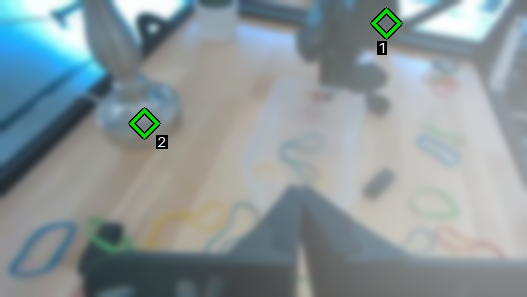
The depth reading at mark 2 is 39.8 centimeters.
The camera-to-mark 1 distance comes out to 32.3 centimeters.
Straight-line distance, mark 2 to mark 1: 35.5 centimeters.
